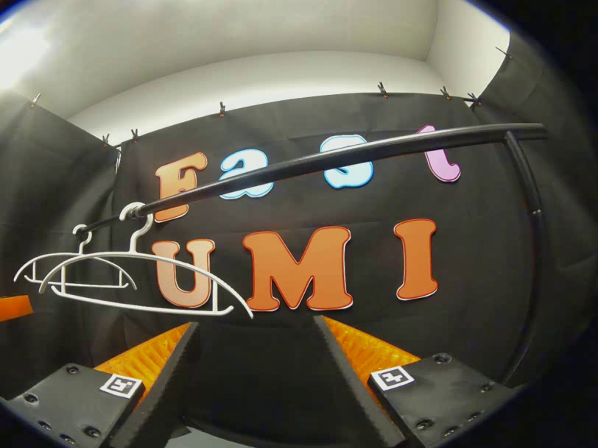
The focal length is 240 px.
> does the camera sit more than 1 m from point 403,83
Yes
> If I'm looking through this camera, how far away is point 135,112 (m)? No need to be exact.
1.18 m
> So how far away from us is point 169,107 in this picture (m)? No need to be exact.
1.18 m
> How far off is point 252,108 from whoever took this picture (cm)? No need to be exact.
97 cm
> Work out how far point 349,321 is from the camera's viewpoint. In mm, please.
680 mm
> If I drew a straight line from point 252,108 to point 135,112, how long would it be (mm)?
983 mm
